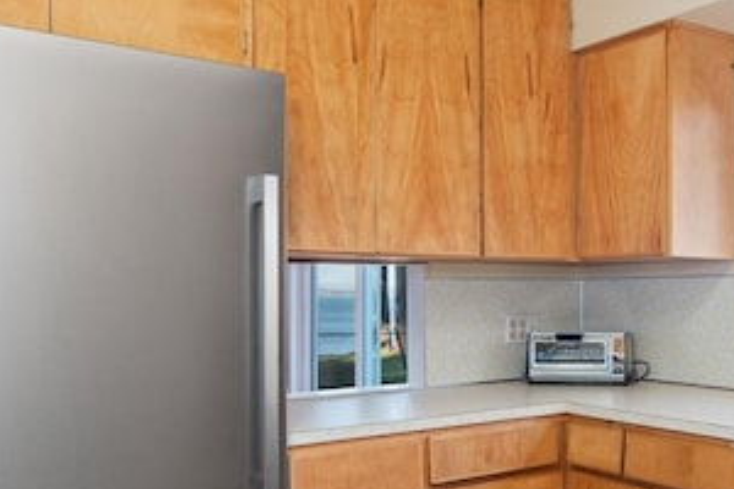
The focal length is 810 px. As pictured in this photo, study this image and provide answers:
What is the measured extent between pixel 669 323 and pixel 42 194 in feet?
6.99

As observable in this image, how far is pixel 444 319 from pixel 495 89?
855mm

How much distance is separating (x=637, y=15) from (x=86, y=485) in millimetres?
2124

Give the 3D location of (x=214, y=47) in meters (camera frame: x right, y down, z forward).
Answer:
(-0.38, -0.52, 2.32)

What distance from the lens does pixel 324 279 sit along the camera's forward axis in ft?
9.50

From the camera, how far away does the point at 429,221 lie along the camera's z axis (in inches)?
103

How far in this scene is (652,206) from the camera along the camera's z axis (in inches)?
101

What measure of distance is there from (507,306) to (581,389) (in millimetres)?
516

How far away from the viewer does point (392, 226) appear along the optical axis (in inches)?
101

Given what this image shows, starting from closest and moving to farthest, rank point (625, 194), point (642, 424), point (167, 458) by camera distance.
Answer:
1. point (167, 458)
2. point (642, 424)
3. point (625, 194)

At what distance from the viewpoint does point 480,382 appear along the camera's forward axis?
3047 millimetres

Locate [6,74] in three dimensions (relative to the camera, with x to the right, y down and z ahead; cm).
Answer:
(-67, -32, 175)

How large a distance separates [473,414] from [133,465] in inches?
37.5

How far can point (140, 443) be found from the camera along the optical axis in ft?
5.81

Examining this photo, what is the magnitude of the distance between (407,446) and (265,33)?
1.21m

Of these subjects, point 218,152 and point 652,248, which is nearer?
point 218,152

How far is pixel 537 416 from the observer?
242 cm

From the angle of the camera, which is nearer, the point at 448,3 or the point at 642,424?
the point at 642,424

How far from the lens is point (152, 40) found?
2254 millimetres

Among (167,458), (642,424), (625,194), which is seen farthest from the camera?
(625,194)

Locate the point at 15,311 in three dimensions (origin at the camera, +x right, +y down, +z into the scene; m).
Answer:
(-0.65, 0.14, 1.71)

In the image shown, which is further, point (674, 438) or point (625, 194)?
point (625, 194)

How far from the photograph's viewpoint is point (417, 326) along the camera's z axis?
9.77ft
